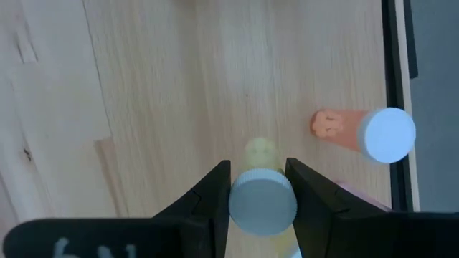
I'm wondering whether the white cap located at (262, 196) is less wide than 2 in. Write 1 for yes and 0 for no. 1
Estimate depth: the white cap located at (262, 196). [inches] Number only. 3.3
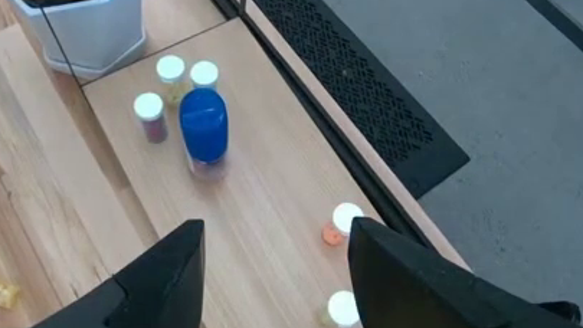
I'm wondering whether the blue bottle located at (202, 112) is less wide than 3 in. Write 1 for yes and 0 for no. 1
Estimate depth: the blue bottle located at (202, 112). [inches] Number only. 15.5
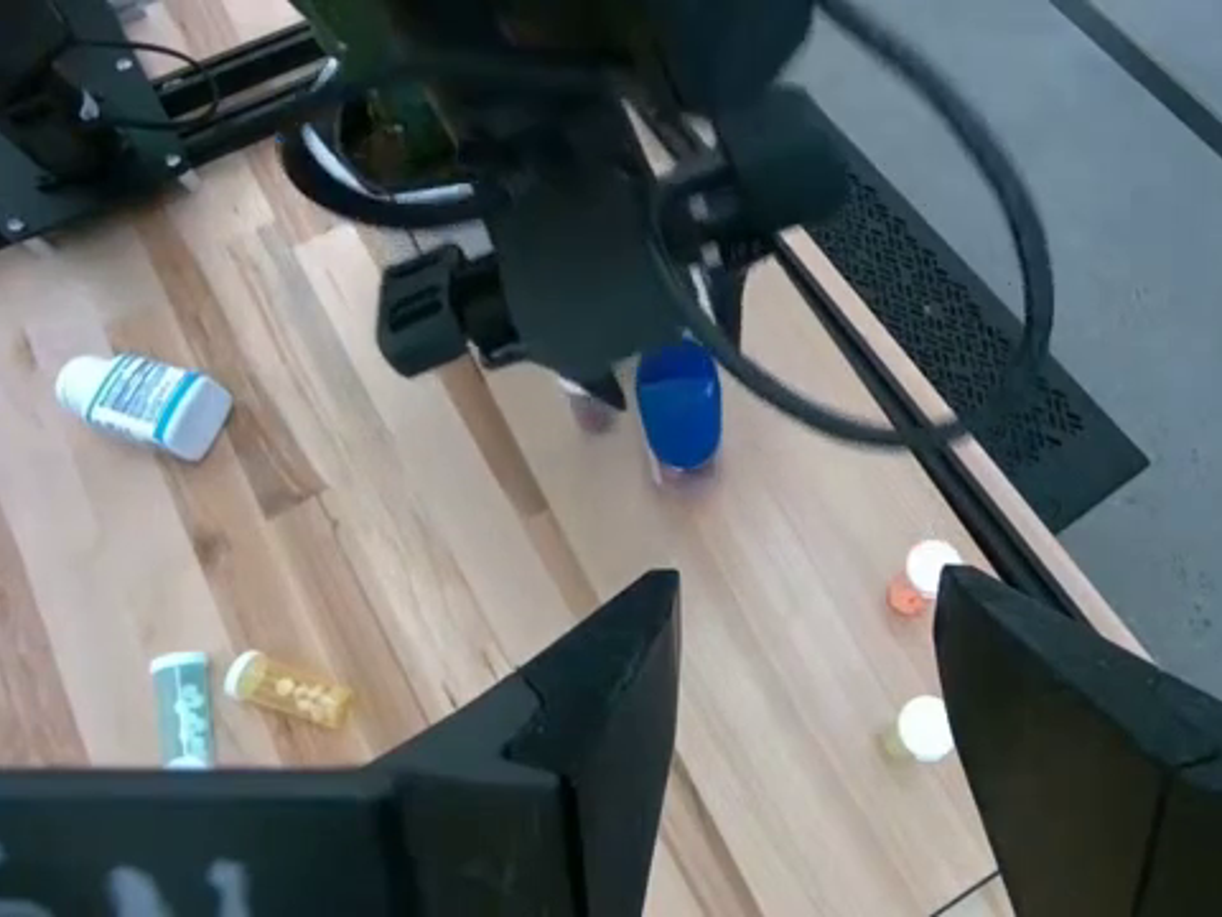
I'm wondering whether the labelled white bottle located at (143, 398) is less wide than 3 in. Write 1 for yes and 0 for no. 1
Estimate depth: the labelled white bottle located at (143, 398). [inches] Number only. 19.2
